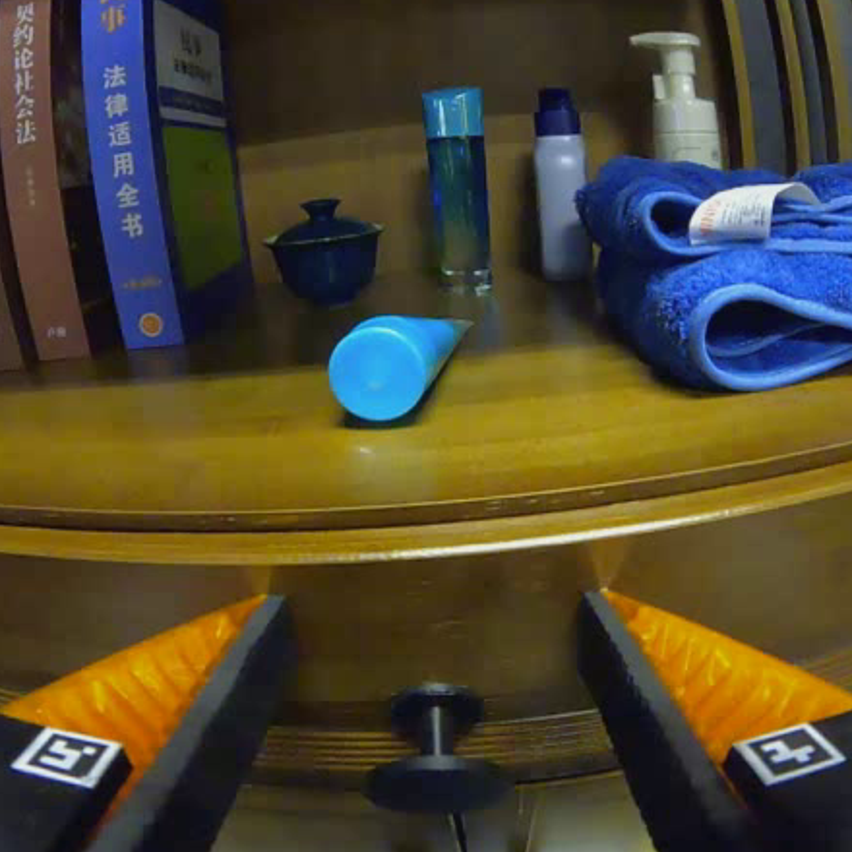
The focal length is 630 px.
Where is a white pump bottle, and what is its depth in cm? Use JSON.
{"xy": [684, 113], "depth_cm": 37.6}
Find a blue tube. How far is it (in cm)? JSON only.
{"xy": [392, 351], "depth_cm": 19.0}
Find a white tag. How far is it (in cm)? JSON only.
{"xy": [736, 215], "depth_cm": 19.7}
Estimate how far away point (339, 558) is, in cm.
13.2
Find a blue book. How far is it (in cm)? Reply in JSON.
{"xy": [152, 16], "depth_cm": 29.9}
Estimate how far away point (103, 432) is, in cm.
20.8
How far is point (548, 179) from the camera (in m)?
0.384
